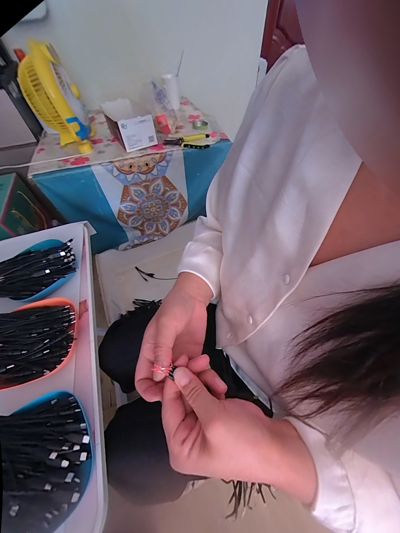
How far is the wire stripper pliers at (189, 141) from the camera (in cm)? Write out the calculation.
Edges: (163, 141), (209, 138)
Real span parallel to the image plane ~ 17.5 cm
Apparent span = sqrt((209 - 163)**2 + (141 - 138)**2) = 46 px
Focal length ~ 200 px
Distance = focal length * real span / apparent span = 200 * 17.5 / 46 = 76.1 cm
